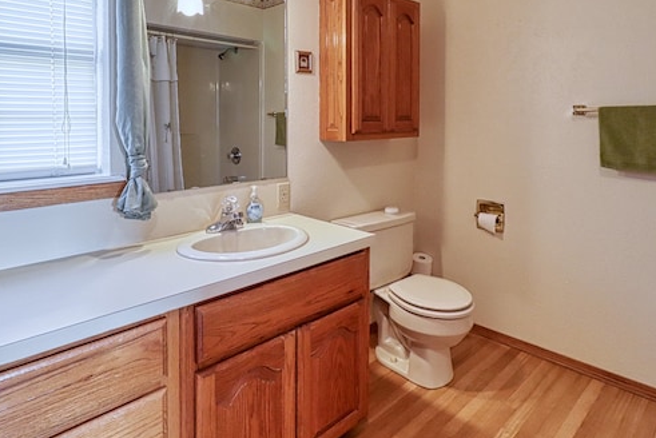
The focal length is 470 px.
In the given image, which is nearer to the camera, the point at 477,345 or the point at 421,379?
the point at 421,379

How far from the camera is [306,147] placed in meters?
2.28

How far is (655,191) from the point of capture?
1.99m

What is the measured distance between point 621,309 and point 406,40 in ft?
5.54

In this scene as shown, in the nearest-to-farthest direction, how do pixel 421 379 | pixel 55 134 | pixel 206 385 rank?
pixel 206 385 < pixel 55 134 < pixel 421 379

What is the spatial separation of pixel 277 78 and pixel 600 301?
1.87 m

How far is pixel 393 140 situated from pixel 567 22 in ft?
3.49

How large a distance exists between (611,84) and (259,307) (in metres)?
1.85

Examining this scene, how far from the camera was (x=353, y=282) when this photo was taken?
1.72m

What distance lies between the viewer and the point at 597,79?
2.11 meters

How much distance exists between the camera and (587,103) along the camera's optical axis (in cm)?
215

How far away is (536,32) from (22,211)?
232cm

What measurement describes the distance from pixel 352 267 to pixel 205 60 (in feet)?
3.28

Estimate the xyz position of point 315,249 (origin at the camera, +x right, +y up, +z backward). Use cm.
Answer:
(-4, -10, -159)

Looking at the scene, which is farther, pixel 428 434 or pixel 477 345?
pixel 477 345

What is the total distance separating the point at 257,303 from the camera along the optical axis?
1393 millimetres

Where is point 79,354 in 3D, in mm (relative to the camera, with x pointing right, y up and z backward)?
(-539, -295, -1045)

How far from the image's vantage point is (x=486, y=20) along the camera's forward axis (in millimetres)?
2476

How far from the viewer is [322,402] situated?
1655mm

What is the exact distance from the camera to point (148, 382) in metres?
1.18

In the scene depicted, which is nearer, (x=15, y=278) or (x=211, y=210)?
(x=15, y=278)

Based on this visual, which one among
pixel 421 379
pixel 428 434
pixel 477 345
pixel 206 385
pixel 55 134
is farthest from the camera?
pixel 477 345

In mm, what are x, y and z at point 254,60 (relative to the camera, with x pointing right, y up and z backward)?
(-316, 686, -2037)
